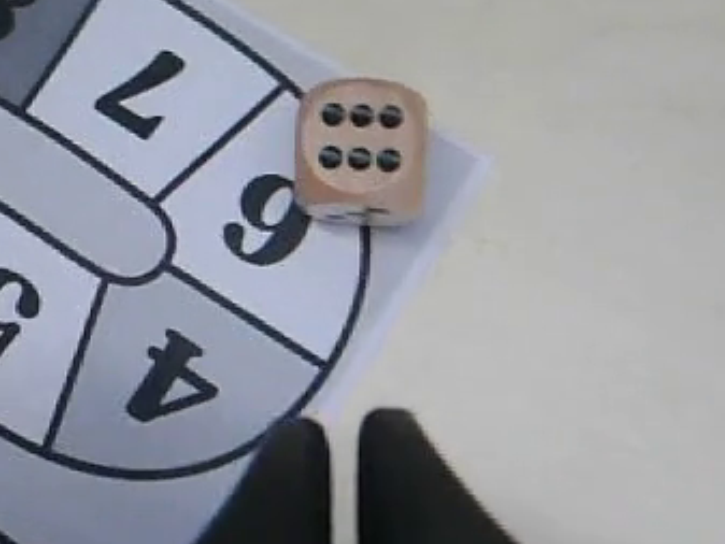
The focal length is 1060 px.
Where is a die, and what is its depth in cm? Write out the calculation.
Pixel: (360, 125)
Opposite edges: (297, 151), (427, 151)
Span in the image = 427 - 297 = 130 px
True span: about 2.9 cm
Depth = focal length * true span / span in the image = 1060 * 2.9 / 130 = 23.6 cm
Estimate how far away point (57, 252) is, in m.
0.268
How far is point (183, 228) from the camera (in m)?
0.266
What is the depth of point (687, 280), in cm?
25.3
